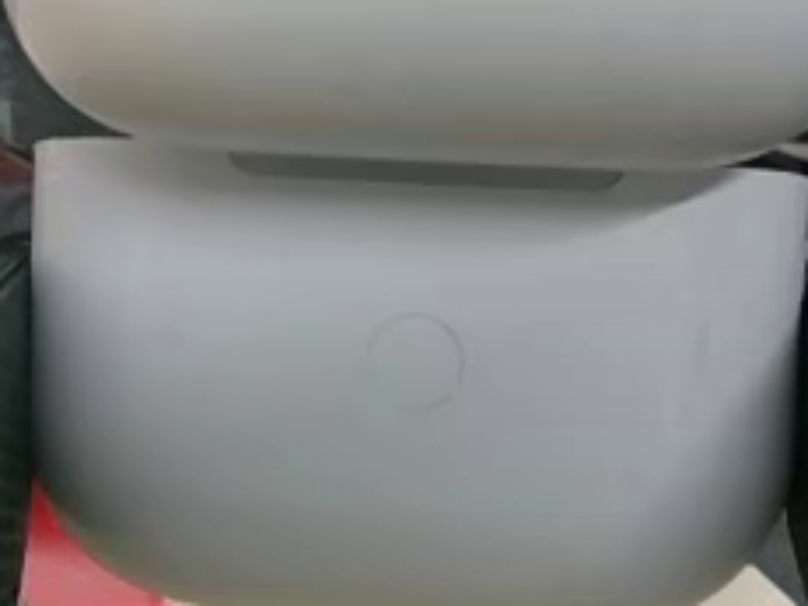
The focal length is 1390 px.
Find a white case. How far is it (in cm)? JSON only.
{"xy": [407, 401], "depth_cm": 8.3}
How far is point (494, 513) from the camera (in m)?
0.082
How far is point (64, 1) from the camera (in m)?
0.078
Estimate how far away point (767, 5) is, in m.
0.074
